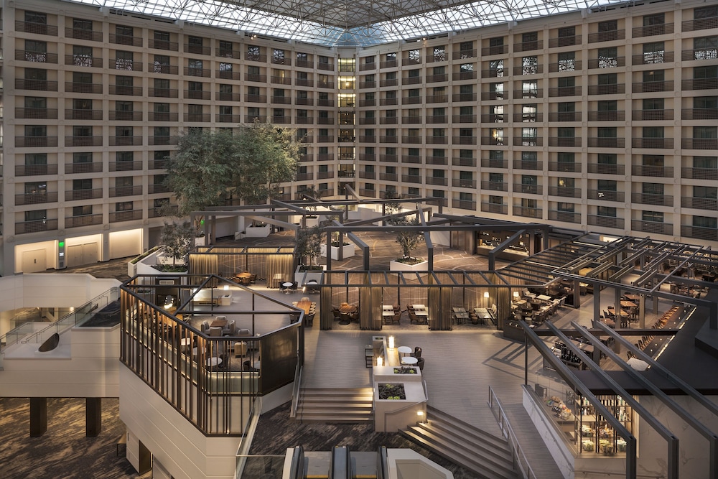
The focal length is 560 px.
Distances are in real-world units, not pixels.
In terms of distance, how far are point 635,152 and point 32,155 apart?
41.3 metres

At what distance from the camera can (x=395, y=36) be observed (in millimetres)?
53812

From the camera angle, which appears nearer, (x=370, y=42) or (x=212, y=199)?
(x=212, y=199)

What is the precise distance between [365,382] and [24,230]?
1188 inches

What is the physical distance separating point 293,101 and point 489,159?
19998 millimetres

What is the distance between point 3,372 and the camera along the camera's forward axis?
25.0m

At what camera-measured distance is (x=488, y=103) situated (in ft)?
152

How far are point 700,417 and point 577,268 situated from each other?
11110mm

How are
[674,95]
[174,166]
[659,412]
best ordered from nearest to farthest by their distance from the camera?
[659,412], [674,95], [174,166]

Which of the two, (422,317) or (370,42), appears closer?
(422,317)

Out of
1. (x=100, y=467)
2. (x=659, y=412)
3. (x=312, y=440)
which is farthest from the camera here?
(x=100, y=467)

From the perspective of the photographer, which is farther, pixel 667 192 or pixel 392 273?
pixel 667 192

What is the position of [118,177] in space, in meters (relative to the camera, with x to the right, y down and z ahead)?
(-18.49, -4.74, 42.81)

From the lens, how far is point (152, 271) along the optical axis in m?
33.3

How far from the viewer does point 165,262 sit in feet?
116

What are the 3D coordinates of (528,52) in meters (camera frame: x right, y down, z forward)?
(13.24, -14.61, 43.50)

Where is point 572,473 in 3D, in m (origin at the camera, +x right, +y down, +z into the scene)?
(4.95, 5.43, 12.93)

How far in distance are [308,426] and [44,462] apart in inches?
622

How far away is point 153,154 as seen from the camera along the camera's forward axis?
4462 cm

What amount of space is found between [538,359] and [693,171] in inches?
878

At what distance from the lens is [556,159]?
42.8m

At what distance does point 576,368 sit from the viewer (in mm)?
20172

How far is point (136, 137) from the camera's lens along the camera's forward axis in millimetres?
43594
